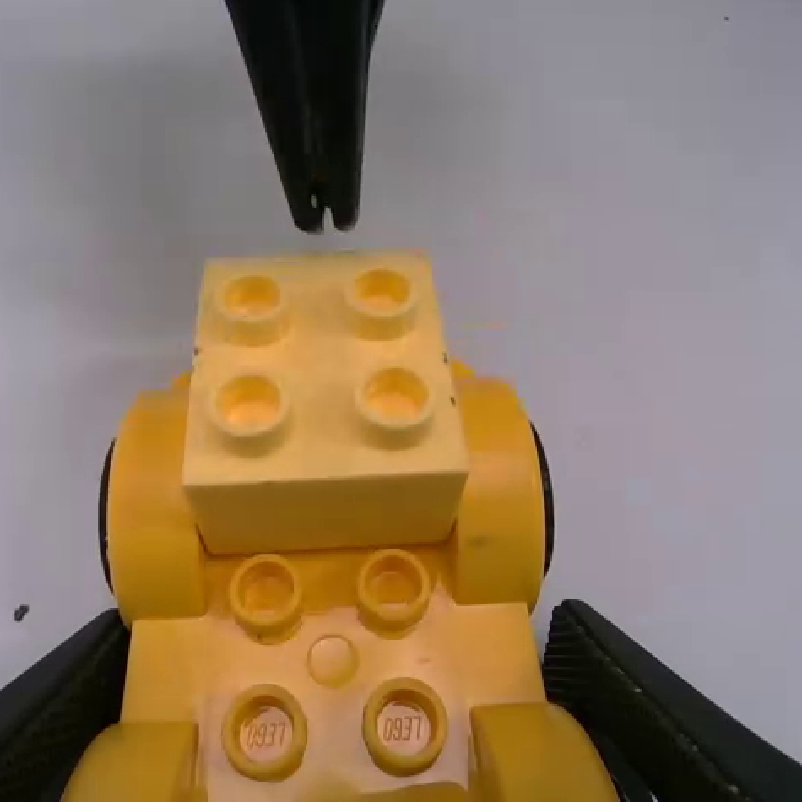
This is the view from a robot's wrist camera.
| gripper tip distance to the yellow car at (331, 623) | 1.5 centimeters |
